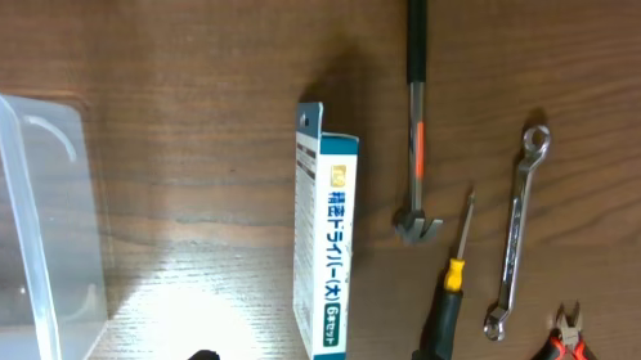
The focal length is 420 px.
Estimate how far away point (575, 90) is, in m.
0.289
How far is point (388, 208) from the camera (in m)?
0.304
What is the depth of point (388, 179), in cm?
29.8
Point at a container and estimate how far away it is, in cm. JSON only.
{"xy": [5, 307], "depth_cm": 30.7}
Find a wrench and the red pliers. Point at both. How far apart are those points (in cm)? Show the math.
Wrench: pixel (537, 136), depth: about 29.5 cm
Red pliers: pixel (565, 341), depth: about 33.3 cm
Offset in the image plane: about 16.2 cm
Depth offset = 33.3 - 29.5 = 3.8 cm
Distance = sqrt(offset in the image plane^2 + depth offset^2) = sqrt(16.2^2 + 3.8^2) = 16.6 cm
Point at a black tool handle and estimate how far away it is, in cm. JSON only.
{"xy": [413, 68], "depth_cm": 26.8}
